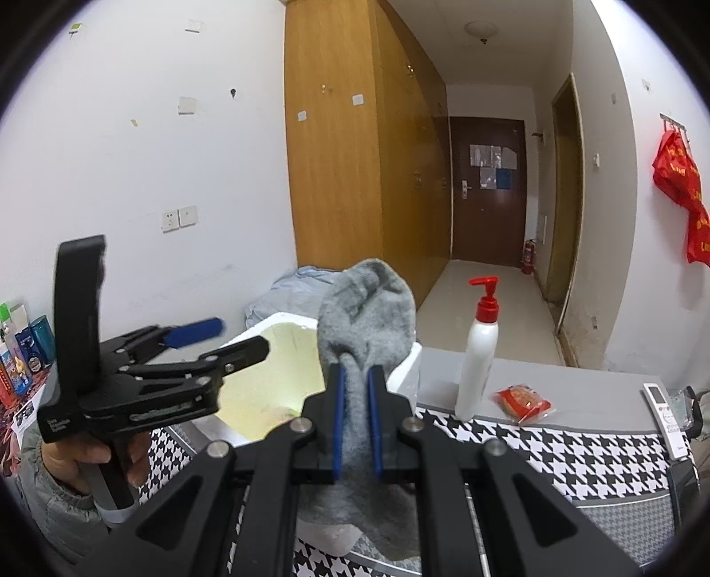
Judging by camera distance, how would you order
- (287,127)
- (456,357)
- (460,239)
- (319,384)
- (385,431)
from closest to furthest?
(385,431) → (319,384) → (456,357) → (287,127) → (460,239)

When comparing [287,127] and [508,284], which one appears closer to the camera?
[287,127]

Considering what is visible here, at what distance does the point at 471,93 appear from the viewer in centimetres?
259.5

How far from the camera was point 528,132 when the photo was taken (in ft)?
8.119

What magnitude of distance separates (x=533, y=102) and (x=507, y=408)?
3.952 meters

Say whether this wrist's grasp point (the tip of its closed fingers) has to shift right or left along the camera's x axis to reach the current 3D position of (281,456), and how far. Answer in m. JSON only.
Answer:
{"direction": "left", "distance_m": 0.022}

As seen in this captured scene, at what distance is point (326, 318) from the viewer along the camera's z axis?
13.7cm

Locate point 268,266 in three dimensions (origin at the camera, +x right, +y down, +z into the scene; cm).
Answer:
(-49.4, -20.6, 149.2)

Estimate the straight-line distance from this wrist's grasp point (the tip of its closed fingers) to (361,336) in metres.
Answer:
0.021

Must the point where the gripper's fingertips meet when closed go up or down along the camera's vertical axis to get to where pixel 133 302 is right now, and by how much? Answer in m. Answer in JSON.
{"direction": "up", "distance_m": 0.037}

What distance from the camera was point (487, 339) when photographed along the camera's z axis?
0.290 metres

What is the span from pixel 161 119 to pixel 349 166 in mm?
973

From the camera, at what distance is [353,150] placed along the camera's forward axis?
4.117ft

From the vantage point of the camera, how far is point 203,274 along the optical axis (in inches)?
43.70

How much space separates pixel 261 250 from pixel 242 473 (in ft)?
4.846

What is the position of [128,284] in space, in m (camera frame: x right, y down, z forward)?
(-0.882, -0.068, 0.781)

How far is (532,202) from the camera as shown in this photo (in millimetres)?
2844

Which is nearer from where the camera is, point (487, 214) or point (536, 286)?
point (536, 286)

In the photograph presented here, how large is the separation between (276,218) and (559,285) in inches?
101.59

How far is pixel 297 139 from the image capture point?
53.61 inches

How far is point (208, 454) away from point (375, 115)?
144.9 cm

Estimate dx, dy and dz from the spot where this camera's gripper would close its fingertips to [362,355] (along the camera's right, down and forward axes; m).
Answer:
(0.002, -0.012, -0.004)

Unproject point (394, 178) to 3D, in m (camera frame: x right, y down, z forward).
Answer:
(0.224, -0.704, 1.429)

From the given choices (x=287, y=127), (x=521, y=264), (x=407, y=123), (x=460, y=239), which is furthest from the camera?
(x=460, y=239)

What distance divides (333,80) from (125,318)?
152.8 centimetres

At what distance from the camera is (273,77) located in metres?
1.142

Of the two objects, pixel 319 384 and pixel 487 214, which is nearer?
pixel 319 384
